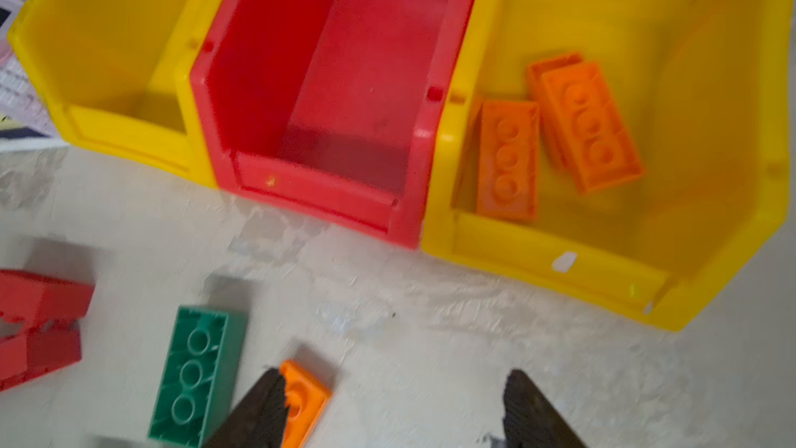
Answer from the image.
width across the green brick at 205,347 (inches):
1.5
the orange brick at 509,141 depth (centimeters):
20.0
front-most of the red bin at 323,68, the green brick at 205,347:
green brick
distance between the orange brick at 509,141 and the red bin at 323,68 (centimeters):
13.3
